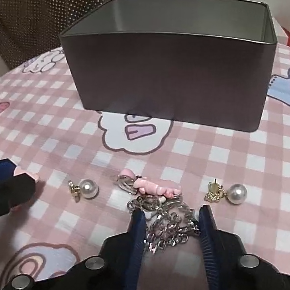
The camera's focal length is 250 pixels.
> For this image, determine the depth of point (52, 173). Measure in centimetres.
16.3 cm.
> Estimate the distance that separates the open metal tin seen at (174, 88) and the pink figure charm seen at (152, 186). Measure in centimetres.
6.6 cm.
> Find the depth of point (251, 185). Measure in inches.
5.3 in.
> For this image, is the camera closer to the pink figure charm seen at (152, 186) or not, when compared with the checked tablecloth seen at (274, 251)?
Nope.
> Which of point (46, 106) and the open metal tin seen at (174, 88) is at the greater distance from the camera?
Point (46, 106).
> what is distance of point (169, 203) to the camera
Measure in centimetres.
13.2 cm.
